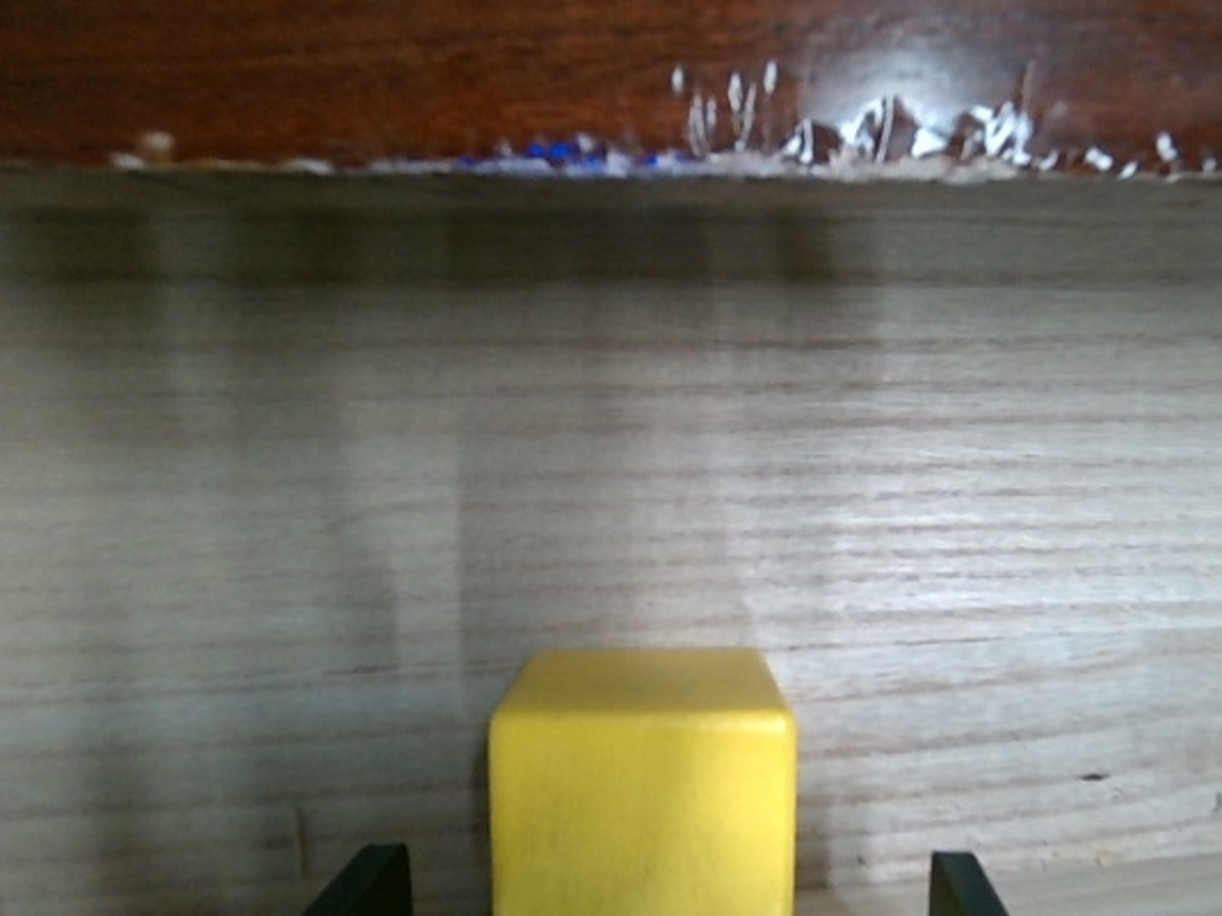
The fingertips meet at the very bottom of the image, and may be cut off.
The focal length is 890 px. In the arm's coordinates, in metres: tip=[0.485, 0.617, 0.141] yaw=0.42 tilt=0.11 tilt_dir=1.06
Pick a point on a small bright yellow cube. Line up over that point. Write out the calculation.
Small bright yellow cube: pixel (645, 821)
Going straight down, the gripper lands at: (678, 873)
Error right in the picture ~ -0.007 m
Error up in the picture ~ 0.017 m
Picture right, in the arm's axes = (cos(yaw), sin(yaw)) = (cos(0.42), sin(0.42)) = (0.913, 0.408)
Picture up, in the arm's axes = (-sin(yaw), cos(yaw)) = (-0.408, 0.913)
Move = error right * picture right + error up * picture up = -0.007 * (0.913, 0.408) + 0.017 * (-0.408, 0.913) = (-0.013, 0.013) m
Goal = tip + move = (0.485, 0.617) + (-0.013, 0.013) = (0.472, 0.630) m
Length of the move = sqrt((-0.013)**2 + 0.013**2) = 0.018 m
Lined up before moving (within 0.02 m)? 0.018 < 0.02, so yes
